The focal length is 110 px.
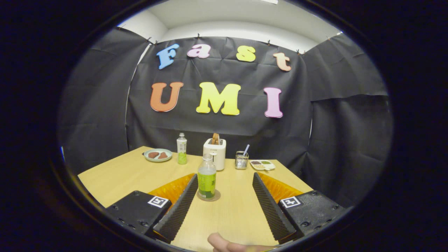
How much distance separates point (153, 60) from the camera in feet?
2.61

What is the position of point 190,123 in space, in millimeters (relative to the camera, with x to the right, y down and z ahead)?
(-294, -41, 857)

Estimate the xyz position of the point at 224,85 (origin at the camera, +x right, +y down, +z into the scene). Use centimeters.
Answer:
(-2.2, -40.4, 86.2)

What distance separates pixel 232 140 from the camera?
0.88 meters

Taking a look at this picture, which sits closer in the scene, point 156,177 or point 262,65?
point 156,177

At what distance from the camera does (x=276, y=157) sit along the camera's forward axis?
0.89m

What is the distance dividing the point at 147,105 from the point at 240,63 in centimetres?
94.9

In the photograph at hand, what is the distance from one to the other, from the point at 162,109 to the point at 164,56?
70.6 cm

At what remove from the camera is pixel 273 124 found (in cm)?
87.7

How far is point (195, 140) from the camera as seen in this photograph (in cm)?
86.4

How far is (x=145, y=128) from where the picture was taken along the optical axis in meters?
0.82

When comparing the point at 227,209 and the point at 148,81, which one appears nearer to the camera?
the point at 227,209

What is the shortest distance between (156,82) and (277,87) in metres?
1.11

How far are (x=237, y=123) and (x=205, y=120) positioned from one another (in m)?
0.25

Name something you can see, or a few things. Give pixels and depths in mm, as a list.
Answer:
- coaster (216, 195): 373 mm

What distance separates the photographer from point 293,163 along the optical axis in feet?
2.92

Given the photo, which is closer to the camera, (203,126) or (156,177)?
(156,177)

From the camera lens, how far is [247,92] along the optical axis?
873 mm
